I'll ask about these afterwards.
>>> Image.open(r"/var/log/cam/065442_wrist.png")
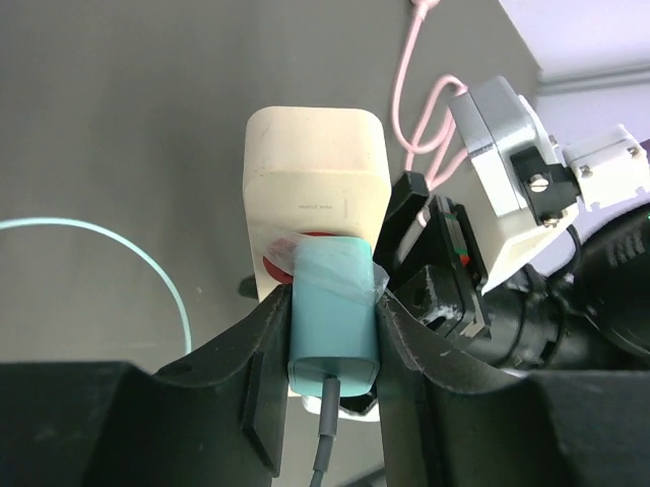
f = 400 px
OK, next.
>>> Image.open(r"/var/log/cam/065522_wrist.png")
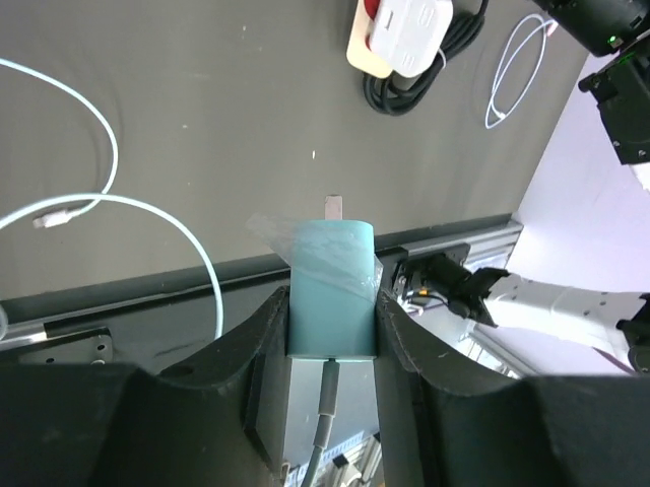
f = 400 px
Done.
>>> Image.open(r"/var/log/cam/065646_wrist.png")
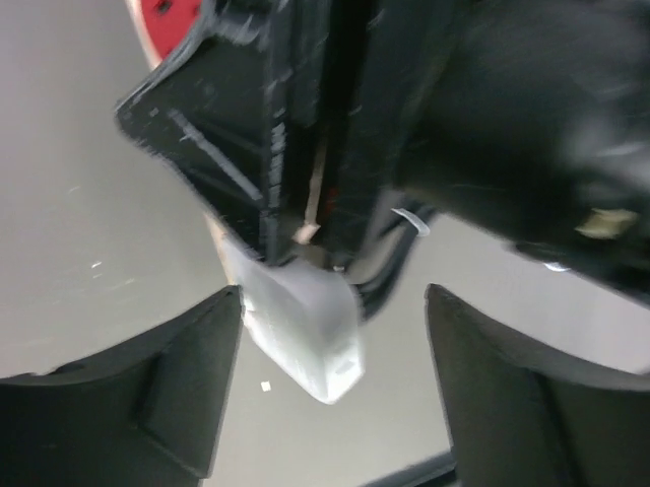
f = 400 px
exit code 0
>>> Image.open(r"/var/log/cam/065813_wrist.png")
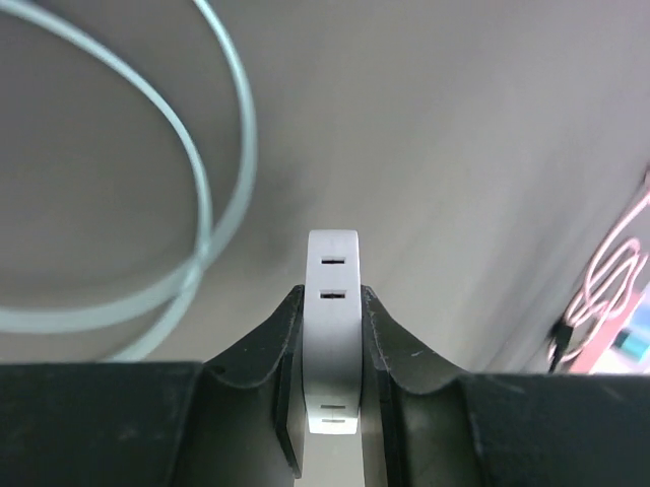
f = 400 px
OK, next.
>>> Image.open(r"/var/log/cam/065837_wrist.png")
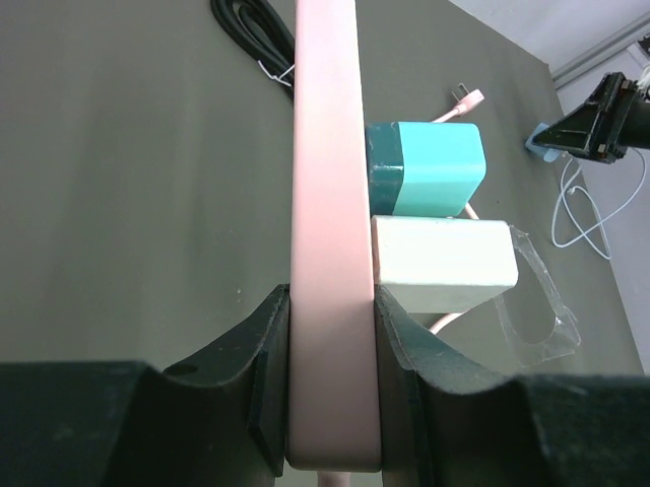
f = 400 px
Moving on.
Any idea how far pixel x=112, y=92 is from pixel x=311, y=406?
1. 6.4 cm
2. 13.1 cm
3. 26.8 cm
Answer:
3.
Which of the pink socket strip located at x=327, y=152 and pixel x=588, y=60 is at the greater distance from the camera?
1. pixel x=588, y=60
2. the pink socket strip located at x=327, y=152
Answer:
1.
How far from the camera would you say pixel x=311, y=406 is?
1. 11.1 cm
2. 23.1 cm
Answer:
1.
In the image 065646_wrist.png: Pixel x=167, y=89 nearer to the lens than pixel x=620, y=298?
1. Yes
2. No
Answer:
1.
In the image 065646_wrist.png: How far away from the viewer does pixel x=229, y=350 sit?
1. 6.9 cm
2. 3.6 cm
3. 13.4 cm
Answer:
3.
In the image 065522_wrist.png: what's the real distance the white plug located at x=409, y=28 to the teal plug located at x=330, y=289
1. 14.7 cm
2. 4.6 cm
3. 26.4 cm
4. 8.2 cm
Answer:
3.
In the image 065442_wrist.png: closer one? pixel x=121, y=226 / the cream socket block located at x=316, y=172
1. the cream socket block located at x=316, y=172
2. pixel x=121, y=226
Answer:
1.
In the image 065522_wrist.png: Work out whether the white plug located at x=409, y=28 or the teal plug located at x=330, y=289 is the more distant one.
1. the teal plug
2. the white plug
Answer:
2.
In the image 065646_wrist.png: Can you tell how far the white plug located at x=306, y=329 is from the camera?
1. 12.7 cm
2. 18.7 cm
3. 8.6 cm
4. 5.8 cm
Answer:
1.
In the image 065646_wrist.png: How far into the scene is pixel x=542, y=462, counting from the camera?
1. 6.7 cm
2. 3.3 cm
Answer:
1.
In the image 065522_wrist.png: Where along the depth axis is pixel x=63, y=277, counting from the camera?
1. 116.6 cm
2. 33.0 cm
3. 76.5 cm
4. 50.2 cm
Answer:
2.
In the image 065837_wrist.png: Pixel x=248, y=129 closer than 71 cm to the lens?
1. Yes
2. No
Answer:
1.
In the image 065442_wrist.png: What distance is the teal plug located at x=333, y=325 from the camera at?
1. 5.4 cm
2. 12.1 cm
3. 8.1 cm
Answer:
2.
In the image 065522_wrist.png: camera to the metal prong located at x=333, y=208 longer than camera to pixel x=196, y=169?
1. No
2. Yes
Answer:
1.
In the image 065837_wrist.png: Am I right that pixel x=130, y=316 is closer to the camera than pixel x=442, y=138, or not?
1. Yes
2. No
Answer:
2.
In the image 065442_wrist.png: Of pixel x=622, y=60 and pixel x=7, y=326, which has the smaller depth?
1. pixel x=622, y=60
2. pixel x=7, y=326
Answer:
2.
